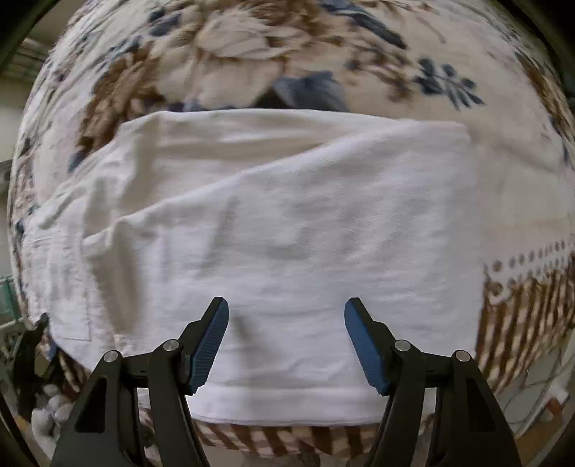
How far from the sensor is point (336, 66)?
152mm

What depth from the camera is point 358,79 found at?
0.495 feet

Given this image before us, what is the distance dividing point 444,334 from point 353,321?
8.9cm

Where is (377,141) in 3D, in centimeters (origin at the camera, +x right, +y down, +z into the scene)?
(6.0, -6.8, 12.7)

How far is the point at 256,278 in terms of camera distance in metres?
0.144

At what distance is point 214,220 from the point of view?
5.72 inches

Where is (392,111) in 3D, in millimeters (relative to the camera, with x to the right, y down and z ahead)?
(91, -114, 150)

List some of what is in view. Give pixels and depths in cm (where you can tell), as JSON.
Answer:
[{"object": "white pants", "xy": [280, 223], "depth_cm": 14.0}, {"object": "floral bedspread", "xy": [252, 47]}]

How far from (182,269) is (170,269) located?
11 millimetres

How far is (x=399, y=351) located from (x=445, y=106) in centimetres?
22.8

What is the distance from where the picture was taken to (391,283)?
13.2cm

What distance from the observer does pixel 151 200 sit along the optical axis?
0.525 ft

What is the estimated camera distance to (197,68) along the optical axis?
0.540 ft

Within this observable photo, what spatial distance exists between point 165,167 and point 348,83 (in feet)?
0.571

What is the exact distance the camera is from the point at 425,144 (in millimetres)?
123
